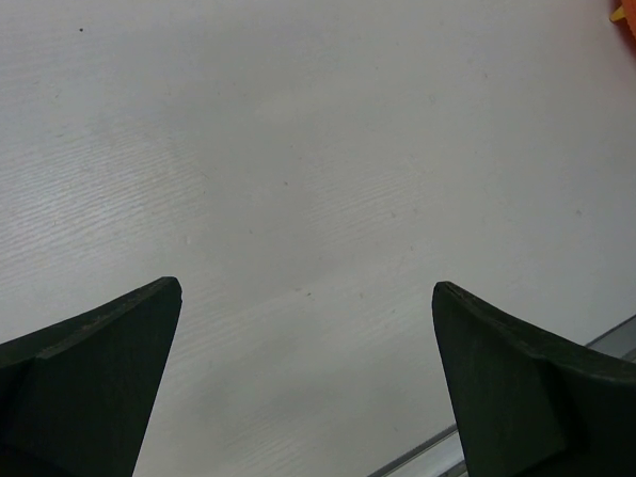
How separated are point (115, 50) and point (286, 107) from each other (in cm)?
11.0

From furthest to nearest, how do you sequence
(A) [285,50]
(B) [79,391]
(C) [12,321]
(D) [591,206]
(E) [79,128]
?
(D) [591,206], (A) [285,50], (E) [79,128], (C) [12,321], (B) [79,391]

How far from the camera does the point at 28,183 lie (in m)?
0.235

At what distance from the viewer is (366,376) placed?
0.268 metres

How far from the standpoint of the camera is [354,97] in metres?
0.291

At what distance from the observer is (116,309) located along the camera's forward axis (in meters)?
0.109

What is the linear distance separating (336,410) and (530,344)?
19.6 centimetres

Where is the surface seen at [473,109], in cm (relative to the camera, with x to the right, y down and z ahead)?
(11.7, -9.7, 31.3)

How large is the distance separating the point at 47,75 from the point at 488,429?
287mm

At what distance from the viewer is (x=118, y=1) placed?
0.260 m

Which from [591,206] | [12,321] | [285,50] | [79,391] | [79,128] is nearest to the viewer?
[79,391]

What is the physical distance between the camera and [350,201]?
28.0cm

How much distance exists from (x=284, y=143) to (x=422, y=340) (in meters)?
0.160

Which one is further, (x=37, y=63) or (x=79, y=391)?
(x=37, y=63)

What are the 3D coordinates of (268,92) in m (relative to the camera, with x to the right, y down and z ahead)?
(-0.033, -0.097, 0.276)

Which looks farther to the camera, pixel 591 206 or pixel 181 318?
pixel 591 206

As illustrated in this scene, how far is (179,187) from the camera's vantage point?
0.255 meters

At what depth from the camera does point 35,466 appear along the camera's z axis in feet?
0.250

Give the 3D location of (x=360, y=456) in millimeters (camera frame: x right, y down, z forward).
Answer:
(27, 137, 261)

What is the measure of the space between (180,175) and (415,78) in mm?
181

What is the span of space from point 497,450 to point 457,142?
250 mm

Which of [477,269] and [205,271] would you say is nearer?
[205,271]

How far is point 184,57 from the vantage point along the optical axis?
266 mm
